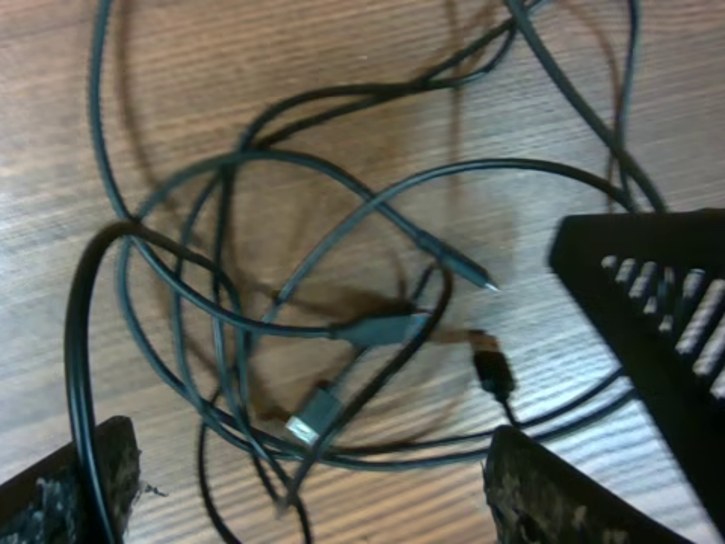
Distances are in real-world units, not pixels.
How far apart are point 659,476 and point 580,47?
8.66 inches

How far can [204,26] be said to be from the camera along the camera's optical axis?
6.76 inches

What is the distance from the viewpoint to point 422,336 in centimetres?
21.5

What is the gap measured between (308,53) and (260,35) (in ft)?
0.06

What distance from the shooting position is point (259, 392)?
0.20m

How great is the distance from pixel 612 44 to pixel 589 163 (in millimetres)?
50

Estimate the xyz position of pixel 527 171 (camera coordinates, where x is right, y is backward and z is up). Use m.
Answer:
(0.070, -0.217, 0.043)

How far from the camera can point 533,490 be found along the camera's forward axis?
0.08m

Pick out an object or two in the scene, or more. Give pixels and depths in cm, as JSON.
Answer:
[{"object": "metal-tipped plug", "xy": [316, 416], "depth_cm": 20.6}, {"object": "smaller plug", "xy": [488, 367], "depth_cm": 22.3}]

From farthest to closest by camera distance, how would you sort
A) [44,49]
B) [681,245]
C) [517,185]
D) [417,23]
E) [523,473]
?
1. [517,185]
2. [417,23]
3. [44,49]
4. [681,245]
5. [523,473]

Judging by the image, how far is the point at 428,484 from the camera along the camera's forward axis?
0.23 meters

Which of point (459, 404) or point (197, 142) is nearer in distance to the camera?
point (197, 142)

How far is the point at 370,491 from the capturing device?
8.80 inches

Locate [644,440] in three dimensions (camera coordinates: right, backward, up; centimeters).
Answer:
(14.4, -26.3, -8.7)

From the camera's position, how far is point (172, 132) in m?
0.17

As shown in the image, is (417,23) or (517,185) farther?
(517,185)

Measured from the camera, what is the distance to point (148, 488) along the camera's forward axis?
0.19 metres

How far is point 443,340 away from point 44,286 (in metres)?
0.16
